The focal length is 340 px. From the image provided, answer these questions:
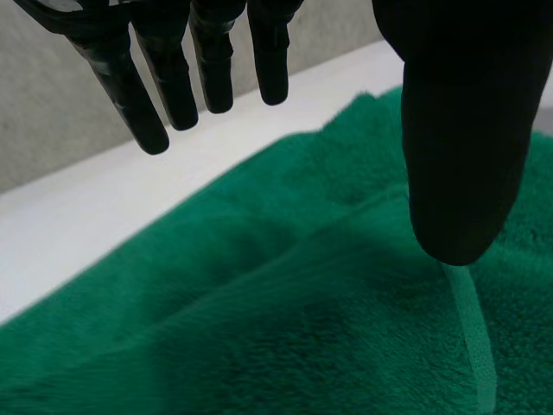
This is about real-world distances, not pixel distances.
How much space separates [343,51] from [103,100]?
22.59 inches

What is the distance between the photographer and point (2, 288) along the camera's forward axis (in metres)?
0.315

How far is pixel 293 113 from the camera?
0.569 m

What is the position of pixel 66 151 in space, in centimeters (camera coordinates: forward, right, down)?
(61.5, -38.6, -10.7)

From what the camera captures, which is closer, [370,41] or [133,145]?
[133,145]

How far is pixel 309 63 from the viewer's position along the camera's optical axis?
81.3 centimetres

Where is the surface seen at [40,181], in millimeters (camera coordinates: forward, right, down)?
(584, -412, -49)

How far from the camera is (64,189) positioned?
507 mm

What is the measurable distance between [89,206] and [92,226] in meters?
0.057

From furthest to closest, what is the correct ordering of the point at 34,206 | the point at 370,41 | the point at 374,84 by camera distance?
the point at 370,41 > the point at 374,84 > the point at 34,206

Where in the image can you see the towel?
(302,328)

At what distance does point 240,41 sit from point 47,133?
41.2cm

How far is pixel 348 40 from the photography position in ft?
2.778

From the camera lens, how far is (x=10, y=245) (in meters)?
0.383

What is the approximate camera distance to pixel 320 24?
0.794m

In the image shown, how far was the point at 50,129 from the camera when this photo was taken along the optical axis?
592mm

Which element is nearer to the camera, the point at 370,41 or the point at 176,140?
the point at 176,140

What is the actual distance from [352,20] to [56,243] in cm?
81.2
